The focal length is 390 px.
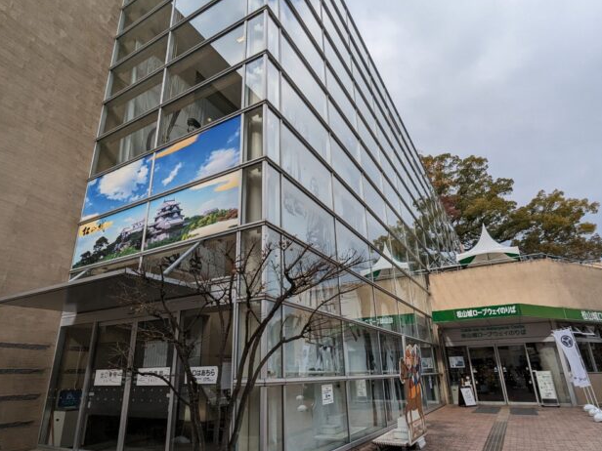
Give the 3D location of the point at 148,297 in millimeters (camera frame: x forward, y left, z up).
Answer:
(7496, 3032, -1423)

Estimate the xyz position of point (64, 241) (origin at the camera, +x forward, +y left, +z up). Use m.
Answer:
(10.61, 6.64, -0.46)

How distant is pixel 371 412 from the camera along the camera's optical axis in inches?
405

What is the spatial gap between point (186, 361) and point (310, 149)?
677cm

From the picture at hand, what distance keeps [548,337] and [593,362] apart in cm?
240

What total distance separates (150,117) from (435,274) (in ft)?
52.6

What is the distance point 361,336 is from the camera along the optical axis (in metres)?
10.3

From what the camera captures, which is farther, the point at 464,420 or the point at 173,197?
the point at 464,420

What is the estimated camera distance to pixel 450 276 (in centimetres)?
2011

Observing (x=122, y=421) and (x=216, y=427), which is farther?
(x=122, y=421)

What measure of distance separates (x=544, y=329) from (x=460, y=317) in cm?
333

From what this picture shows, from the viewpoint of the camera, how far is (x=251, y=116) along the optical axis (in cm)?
882

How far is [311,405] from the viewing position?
7673 mm

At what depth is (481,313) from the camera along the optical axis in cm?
1686

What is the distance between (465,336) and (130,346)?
624 inches

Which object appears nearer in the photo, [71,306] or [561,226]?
[71,306]

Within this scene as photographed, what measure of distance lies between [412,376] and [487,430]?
3.74m

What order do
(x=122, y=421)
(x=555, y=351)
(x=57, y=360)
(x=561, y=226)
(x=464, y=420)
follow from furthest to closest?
(x=561, y=226), (x=555, y=351), (x=464, y=420), (x=57, y=360), (x=122, y=421)

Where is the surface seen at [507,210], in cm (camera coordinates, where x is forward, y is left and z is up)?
(3265, -1709, 123)

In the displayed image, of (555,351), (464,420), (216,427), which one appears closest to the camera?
(216,427)

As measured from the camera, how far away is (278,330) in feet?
23.8

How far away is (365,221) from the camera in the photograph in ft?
42.7

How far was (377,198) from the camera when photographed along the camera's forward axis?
15.2 meters
